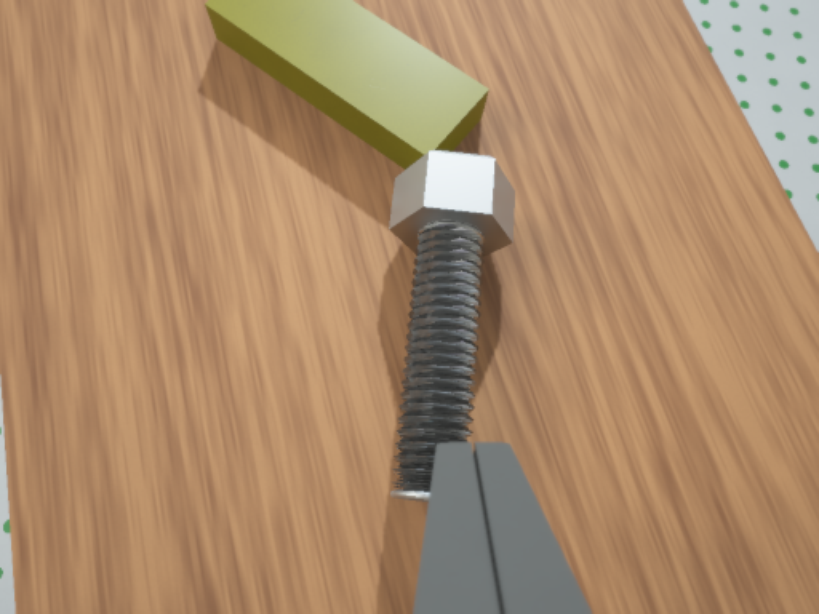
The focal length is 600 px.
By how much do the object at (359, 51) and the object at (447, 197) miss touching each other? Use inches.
0.3 in

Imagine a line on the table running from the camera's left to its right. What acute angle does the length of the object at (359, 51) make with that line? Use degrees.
38 deg

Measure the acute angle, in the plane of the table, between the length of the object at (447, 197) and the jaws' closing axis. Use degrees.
84 deg

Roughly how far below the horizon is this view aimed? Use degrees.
71 deg

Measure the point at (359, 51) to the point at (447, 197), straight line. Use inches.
2.7 in

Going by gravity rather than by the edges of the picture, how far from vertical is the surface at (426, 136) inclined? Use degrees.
90 deg

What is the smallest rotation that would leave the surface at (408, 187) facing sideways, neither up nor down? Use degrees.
30 deg

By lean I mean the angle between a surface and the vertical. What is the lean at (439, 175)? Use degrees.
90 deg

